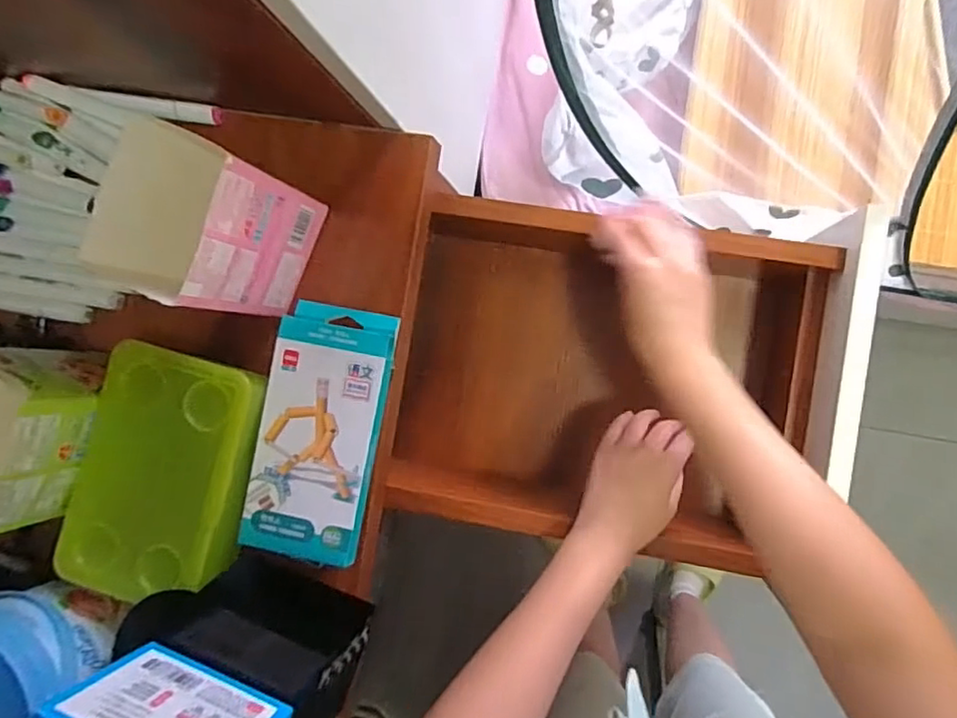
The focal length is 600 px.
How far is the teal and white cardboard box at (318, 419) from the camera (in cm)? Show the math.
Edges: (342, 307), (294, 559)
Actual span ≈ 18.8 cm
Span in pixels = √((342 − 294)² + (559 − 307)²) = 257 px
Distance = focal length × actual span / span in pixels = 600 × 18.8 / 257 = 43.9 cm
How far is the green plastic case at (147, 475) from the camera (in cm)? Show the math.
Edges: (200, 358), (130, 605)
Actual span ≈ 17.8 cm
Span in pixels = √((200 − 130)² + (605 − 358)²) = 257 px
Distance = focal length × actual span / span in pixels = 600 × 17.8 / 257 = 41.6 cm
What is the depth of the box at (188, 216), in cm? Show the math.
Edges: (97, 190), (306, 269)
Actual span ≈ 15.4 cm
Span in pixels = √((306 − 97)² + (269 − 190)²) = 223 px
Distance = focal length × actual span / span in pixels = 600 × 15.4 / 223 = 41.4 cm
